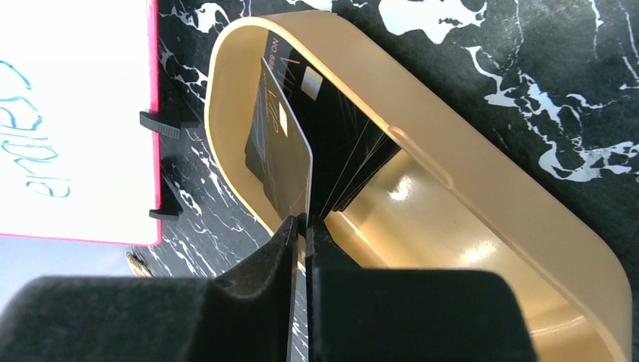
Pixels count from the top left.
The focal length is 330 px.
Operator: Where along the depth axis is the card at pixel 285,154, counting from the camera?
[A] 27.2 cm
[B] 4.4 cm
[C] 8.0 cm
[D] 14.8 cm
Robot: D
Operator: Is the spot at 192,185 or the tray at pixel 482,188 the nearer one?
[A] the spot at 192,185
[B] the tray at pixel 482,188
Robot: B
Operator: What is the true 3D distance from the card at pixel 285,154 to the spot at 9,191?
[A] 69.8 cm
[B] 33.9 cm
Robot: B
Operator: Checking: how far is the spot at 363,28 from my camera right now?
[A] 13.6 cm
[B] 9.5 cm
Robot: A
